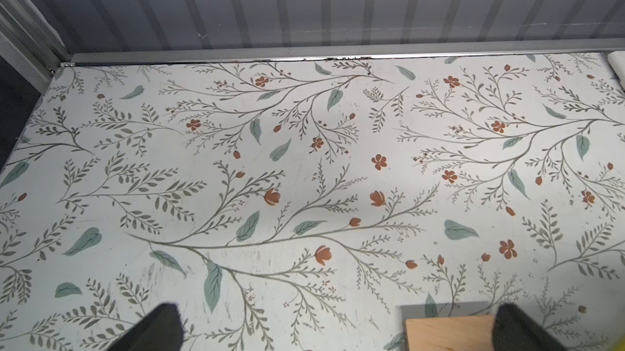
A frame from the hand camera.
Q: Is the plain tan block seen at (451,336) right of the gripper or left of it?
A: Right.
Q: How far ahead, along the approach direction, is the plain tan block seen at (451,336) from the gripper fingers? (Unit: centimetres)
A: Roughly 9.9 cm.
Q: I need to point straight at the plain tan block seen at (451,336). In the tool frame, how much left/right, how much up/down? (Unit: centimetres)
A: 9.0 cm right, 16.1 cm down.
